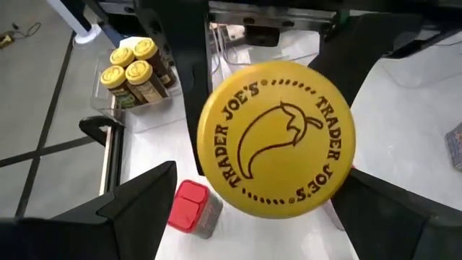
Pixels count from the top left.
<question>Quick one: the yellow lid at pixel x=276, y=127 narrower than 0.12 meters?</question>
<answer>yes</answer>
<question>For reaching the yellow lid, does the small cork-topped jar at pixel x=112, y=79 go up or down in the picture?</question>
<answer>down</answer>
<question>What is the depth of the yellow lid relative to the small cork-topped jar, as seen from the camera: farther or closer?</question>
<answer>closer</answer>
